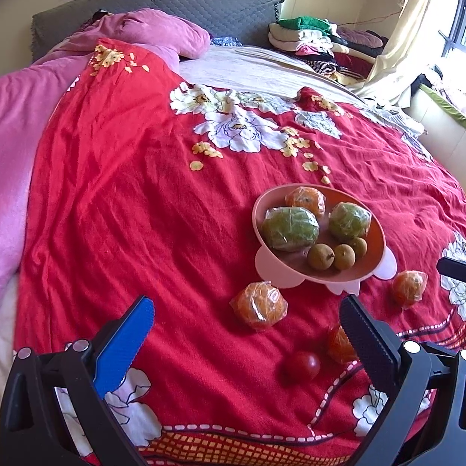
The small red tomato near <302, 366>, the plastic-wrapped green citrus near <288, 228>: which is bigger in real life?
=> plastic-wrapped green citrus
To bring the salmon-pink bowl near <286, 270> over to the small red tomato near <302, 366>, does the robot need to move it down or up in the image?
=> down
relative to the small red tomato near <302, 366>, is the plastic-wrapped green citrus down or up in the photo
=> up
